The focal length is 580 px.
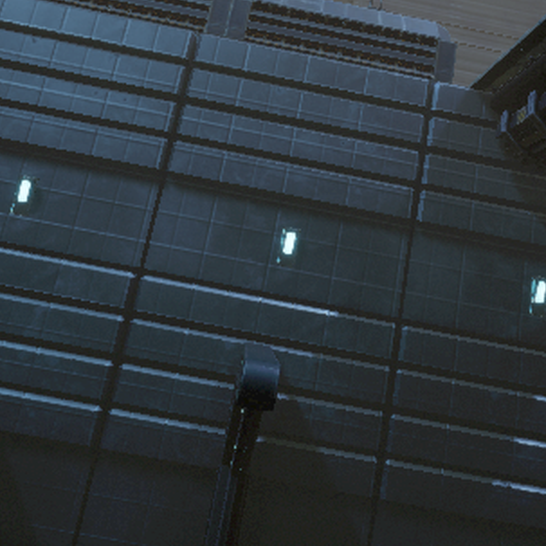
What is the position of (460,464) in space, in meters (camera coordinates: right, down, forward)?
(4.06, 3.95, 13.38)

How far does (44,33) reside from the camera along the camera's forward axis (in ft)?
43.5

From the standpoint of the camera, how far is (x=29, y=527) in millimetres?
13115

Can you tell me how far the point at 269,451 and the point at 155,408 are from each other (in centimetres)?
257

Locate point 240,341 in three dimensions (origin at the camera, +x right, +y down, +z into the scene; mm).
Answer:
(-699, 1373, 13251)

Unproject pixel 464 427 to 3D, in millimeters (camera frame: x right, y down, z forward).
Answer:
(4216, 3247, 13481)

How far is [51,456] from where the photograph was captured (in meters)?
13.2

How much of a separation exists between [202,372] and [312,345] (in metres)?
2.46

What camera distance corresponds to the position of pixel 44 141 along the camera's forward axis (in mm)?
13120

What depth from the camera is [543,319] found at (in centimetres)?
1379

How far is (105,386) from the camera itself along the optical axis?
42.9 feet

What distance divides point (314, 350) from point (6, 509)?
7053 mm

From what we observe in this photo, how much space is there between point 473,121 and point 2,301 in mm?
11656

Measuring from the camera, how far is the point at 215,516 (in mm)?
12814

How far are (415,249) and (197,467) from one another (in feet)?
22.1

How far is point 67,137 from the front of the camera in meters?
13.2

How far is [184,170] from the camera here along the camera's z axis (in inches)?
522

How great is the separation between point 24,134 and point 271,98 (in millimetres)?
5795
